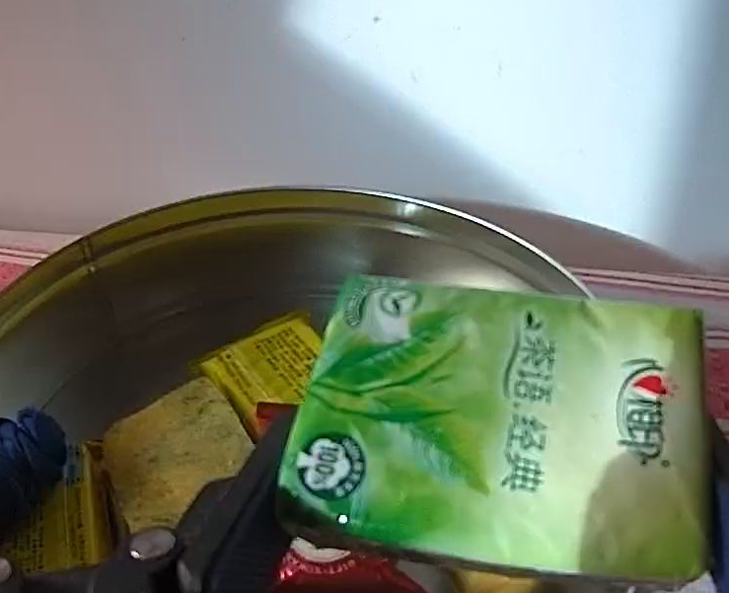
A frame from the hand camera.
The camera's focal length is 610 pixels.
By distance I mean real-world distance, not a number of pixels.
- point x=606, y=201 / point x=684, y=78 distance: 3 inches
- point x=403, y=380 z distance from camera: 4 inches
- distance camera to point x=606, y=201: 13 inches
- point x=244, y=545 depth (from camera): 3 inches
